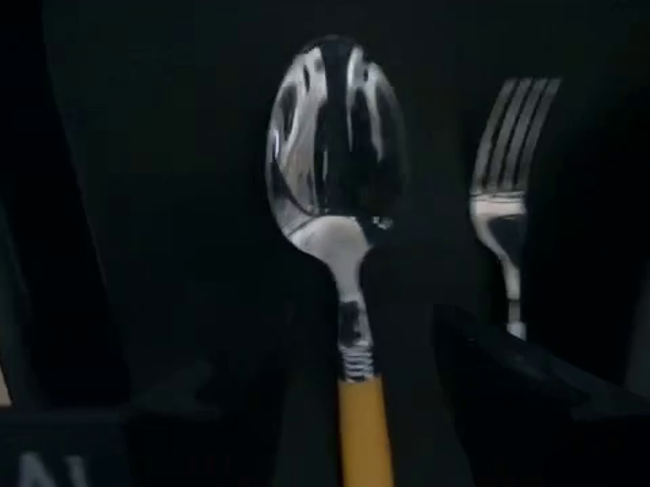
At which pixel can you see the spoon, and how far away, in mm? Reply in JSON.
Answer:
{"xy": [339, 161], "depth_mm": 134}

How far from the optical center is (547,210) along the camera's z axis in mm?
158

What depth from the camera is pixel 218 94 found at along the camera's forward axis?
5.14 inches

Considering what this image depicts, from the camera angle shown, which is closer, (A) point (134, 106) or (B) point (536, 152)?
(A) point (134, 106)

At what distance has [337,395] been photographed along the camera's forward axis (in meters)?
0.147

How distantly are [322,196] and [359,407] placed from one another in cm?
7.0

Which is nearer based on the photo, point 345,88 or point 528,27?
point 345,88

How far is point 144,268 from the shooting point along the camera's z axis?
0.129m

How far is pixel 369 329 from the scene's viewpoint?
0.478 feet

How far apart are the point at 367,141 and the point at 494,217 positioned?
0.177 ft

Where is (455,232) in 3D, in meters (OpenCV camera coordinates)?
(0.045, -0.004, 0.152)

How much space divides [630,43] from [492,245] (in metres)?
0.093

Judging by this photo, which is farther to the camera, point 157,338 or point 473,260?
point 473,260

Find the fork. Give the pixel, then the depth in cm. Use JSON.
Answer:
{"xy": [508, 203], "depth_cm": 15.3}

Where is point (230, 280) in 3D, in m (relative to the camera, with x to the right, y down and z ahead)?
(-0.029, 0.012, 0.137)

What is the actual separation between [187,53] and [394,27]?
0.065 m

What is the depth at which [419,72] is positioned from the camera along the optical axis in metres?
0.144

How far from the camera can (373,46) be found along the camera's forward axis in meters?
0.139

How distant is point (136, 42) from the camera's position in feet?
0.407
